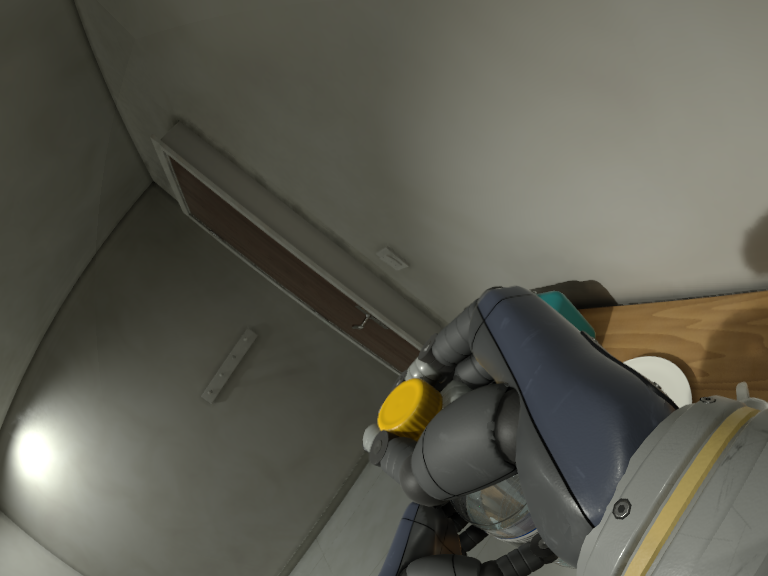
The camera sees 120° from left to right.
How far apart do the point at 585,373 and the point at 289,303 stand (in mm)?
2618

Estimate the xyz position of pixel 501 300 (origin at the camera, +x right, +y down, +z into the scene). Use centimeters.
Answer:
(4.1, 0.4, 12.4)

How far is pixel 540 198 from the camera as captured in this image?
0.541m

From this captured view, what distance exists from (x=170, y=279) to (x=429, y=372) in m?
2.601

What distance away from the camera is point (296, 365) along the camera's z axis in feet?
8.404

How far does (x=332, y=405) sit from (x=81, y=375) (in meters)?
1.911

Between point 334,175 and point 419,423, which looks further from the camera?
point 334,175

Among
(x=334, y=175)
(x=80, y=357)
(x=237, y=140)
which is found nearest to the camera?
(x=334, y=175)

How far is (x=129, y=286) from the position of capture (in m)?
2.158

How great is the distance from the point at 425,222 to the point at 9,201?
68.44 inches

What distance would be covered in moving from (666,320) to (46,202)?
2.323 m

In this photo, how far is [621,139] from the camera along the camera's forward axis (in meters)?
0.362

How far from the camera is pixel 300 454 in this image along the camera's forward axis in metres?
2.492

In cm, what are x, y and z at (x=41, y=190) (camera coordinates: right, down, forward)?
(-161.6, -46.0, 115.7)

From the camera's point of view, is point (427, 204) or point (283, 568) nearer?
point (427, 204)

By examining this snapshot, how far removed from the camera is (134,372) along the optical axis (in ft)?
6.929

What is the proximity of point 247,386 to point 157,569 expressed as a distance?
5.956 ft

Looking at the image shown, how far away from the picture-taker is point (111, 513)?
1863 mm

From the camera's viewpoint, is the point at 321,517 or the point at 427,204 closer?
the point at 427,204

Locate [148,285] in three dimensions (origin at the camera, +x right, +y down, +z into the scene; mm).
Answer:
(-1649, -18, 2215)

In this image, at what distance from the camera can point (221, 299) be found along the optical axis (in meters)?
2.409

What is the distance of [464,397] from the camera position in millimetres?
103

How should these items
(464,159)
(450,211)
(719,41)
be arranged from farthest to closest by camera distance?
(450,211) → (464,159) → (719,41)
